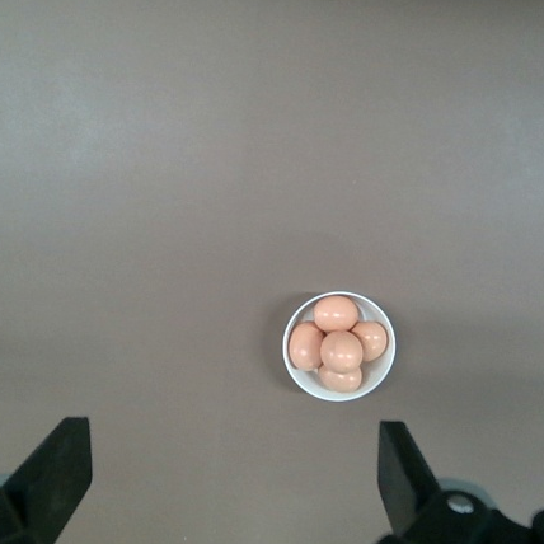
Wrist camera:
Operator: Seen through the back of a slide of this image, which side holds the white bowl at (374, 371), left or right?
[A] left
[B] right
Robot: A
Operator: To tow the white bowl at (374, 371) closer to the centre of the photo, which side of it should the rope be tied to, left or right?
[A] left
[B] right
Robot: A
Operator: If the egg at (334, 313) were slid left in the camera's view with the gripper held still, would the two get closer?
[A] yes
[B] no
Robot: A
